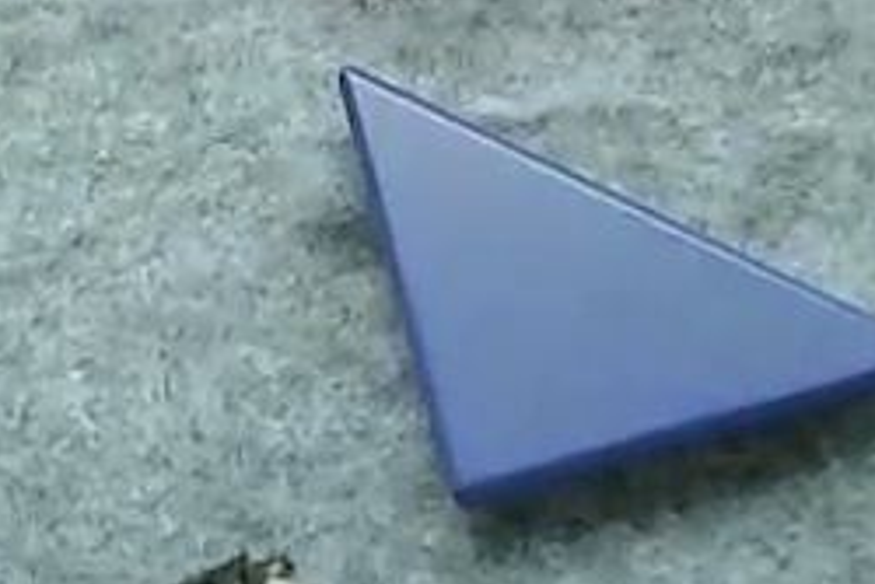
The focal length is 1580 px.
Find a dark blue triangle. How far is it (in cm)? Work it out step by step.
Location: (582, 337)
Opposite edges: (507, 493), (645, 207)
Size in pixels = sqrt((645 - 507)**2 + (493 - 207)**2) = 318 px
Real size ~ 3.1 cm
Depth = focal length * real size / size in pixels = 1580 * 3.1 / 318 = 15.4 cm
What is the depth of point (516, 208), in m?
0.15
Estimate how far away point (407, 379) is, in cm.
16.2
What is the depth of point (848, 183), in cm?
15.8
